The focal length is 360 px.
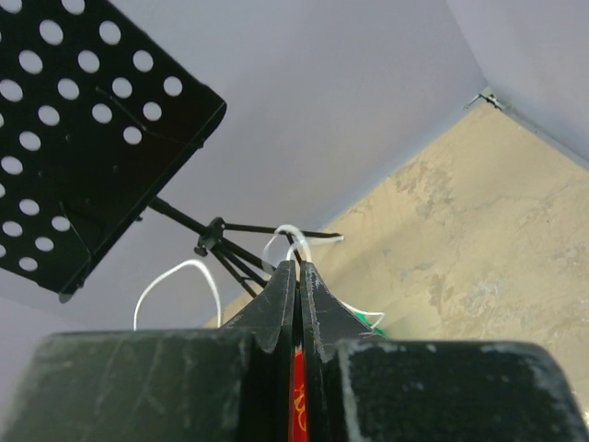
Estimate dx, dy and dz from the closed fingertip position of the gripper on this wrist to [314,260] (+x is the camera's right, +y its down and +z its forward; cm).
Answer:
(3.1, 6.2, 71.9)

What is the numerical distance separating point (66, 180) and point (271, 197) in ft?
1.496

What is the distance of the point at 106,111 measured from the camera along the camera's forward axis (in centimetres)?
45.0

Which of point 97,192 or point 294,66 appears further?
point 294,66

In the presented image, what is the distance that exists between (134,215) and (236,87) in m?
0.328

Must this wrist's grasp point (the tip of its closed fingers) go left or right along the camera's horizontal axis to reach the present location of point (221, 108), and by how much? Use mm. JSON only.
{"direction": "left", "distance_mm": 105}

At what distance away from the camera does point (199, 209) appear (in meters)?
0.857

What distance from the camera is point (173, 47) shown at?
63.1 centimetres

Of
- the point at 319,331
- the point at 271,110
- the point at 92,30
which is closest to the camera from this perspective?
the point at 319,331

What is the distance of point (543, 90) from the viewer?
21.90 inches

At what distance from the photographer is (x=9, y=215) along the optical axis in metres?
0.488

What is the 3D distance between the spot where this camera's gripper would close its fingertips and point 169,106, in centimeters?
39.7

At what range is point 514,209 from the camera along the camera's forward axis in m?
0.588

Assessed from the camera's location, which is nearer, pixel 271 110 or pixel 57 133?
pixel 57 133

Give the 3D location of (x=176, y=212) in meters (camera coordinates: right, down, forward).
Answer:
(-0.206, -0.024, 0.592)

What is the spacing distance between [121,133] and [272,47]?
33.3 centimetres

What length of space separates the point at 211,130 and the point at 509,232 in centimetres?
48.3

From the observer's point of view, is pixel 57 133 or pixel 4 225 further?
pixel 4 225

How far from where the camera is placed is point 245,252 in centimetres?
67.3

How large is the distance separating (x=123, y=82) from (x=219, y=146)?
327 millimetres

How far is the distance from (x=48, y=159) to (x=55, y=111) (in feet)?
0.215

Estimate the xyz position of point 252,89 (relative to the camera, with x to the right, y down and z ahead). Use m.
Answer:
(-0.095, -0.265, 0.699)

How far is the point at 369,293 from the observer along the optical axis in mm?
709

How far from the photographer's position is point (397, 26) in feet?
2.173

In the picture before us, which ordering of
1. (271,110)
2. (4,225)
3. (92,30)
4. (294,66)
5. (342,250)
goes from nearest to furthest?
(92,30) → (4,225) → (294,66) → (271,110) → (342,250)

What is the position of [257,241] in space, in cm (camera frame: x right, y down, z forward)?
(-11.7, 4.0, 95.5)

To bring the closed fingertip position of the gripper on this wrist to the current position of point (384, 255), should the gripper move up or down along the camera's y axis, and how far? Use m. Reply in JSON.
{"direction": "down", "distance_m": 0.040}
